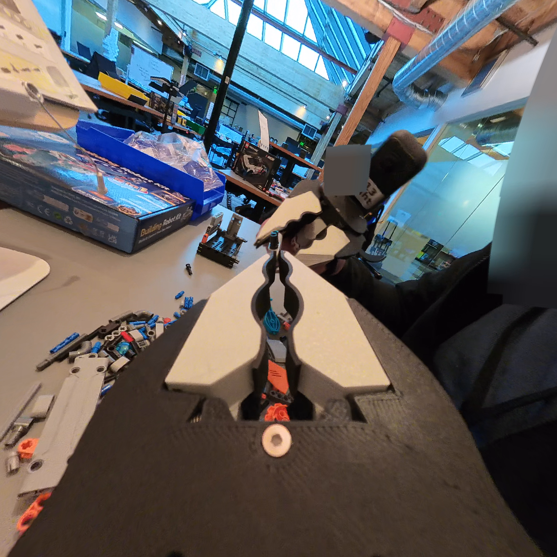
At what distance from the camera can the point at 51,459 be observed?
0.453 feet

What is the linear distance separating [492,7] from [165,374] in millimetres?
3355

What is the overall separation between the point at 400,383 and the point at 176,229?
51.1 centimetres

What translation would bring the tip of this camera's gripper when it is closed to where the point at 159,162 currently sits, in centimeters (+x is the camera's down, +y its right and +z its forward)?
(-23.6, -25.8, 35.5)

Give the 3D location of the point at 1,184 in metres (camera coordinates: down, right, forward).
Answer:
(-0.128, -0.377, 0.318)

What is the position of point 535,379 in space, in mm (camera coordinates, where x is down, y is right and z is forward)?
(96, 243, 221)

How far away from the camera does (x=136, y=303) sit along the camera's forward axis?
0.938 feet

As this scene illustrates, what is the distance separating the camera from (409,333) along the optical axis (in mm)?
368

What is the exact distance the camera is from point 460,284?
12.99 inches

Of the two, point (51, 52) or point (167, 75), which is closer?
point (51, 52)

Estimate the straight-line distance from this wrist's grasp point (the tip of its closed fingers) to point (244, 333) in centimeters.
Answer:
8.1

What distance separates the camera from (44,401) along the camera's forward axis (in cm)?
16.5

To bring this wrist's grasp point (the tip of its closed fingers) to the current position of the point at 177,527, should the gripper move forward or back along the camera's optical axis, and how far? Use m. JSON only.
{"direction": "back", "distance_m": 0.113}

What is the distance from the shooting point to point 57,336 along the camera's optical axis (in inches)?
8.36

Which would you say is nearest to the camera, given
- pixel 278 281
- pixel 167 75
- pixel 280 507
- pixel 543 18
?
pixel 280 507

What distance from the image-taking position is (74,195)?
1.061 ft

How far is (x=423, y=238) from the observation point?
383.4cm

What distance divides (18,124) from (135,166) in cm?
35.5

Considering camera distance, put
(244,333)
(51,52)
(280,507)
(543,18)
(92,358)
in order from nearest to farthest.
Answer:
(280,507) → (244,333) → (92,358) → (51,52) → (543,18)

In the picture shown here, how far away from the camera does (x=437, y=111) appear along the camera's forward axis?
12.417 ft

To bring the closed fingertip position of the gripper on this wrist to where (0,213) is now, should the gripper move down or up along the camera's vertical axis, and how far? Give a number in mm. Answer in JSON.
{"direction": "up", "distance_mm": 71}

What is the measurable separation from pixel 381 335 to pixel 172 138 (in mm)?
722

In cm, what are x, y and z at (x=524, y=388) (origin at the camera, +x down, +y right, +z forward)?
(10.6, 23.5, 22.4)

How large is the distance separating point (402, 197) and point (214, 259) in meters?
4.542

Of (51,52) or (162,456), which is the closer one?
(162,456)

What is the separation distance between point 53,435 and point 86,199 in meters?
0.302

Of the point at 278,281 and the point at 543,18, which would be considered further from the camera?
the point at 543,18
